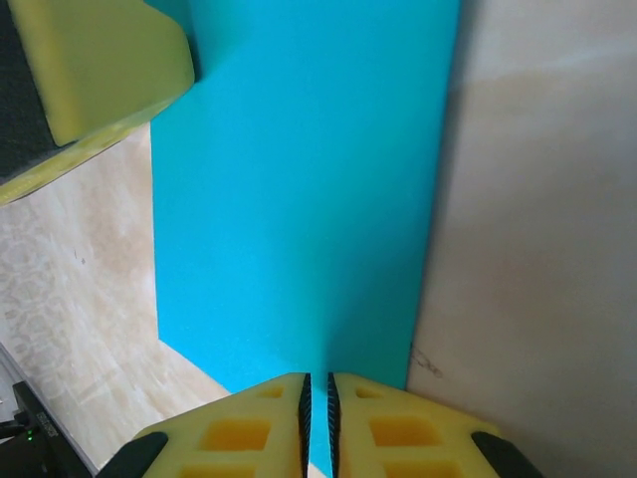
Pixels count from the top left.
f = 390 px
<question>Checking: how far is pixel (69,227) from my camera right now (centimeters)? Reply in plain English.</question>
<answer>Around 19.8 cm.</answer>
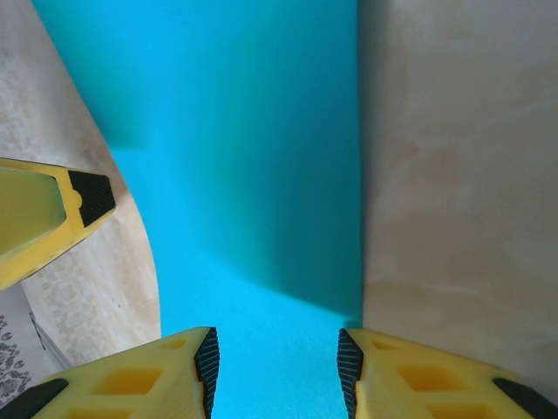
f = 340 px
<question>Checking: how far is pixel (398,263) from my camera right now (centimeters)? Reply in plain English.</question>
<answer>Around 7.5 cm.</answer>
